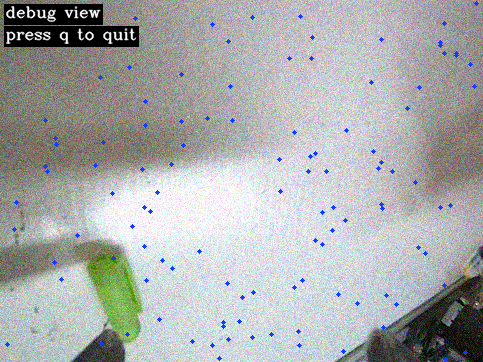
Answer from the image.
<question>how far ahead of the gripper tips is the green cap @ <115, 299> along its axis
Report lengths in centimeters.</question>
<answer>Approx. 2.5 cm</answer>
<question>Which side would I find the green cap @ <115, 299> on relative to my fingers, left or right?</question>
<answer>Left</answer>
